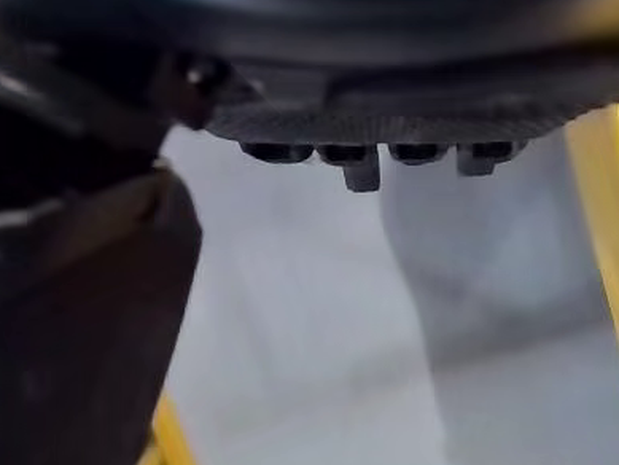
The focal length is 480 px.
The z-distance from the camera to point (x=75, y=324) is 6.5cm.
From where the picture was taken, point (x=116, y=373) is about 7.4cm away.
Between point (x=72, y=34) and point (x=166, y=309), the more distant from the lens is point (x=166, y=309).
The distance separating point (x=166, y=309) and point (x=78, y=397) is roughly 1.7cm.
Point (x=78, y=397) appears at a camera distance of 6.9cm.
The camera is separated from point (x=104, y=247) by 6.3cm.
